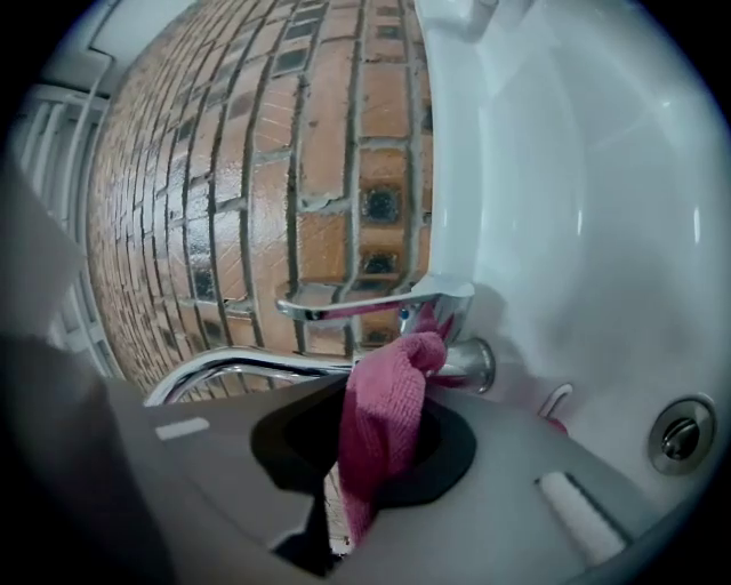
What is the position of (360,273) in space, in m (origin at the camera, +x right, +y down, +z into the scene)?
(-0.007, -0.016, 0.169)

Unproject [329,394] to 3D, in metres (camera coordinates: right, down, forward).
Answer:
(-0.019, 0.051, 0.076)

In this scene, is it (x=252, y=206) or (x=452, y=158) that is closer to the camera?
(x=452, y=158)

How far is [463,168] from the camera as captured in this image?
11.6 cm

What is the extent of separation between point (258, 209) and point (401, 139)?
162mm

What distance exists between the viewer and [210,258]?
0.175 m

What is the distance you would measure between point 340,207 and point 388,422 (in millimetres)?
169

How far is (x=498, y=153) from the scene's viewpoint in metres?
0.091

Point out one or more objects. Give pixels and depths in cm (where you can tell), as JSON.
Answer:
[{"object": "lever handle", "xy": [362, 304]}, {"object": "drain", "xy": [681, 434]}, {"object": "cloth", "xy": [390, 417], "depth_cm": 7.1}]

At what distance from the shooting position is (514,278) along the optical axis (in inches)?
3.79

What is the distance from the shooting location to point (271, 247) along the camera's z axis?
168 mm

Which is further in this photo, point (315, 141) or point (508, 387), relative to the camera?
point (315, 141)

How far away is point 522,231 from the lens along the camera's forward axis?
0.087 m

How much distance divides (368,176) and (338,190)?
3.1 cm

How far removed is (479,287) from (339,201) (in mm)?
146

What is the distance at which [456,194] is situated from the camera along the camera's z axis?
0.124 metres

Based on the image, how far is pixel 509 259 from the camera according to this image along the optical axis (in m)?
0.099
